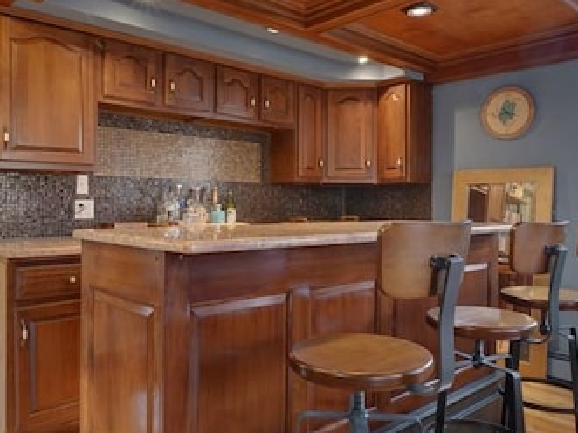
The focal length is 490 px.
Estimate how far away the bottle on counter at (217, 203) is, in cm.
395.8
